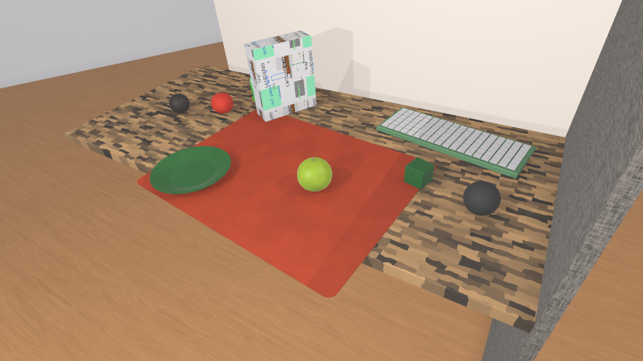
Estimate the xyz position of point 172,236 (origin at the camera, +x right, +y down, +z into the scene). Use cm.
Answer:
(-70.9, 26.5, 175.2)

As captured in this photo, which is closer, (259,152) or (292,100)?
(259,152)

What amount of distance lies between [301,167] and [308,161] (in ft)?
0.064

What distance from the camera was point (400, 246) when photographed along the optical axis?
2.193 feet

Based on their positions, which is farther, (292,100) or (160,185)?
(292,100)

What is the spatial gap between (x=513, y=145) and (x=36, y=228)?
214.9 cm

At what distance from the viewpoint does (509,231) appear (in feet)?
2.231

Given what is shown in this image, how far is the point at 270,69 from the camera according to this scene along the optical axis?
0.978m

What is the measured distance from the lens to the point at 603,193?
15.69 inches

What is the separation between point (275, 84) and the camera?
1.009 metres

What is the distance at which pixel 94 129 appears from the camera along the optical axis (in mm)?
1088

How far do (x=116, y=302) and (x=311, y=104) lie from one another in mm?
1137

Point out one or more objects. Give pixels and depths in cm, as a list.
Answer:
- box (282, 74): 100.3 cm
- block (419, 172): 76.3 cm
- ball (481, 198): 67.6 cm
- plate (190, 170): 88.7 cm

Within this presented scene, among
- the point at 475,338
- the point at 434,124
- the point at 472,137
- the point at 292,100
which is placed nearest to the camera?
the point at 472,137

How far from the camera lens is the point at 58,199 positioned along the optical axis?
2025 millimetres

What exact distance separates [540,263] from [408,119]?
1.611 feet

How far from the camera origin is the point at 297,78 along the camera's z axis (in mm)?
1034

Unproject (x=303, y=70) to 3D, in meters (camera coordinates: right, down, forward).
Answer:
(-0.051, -0.308, 1.030)
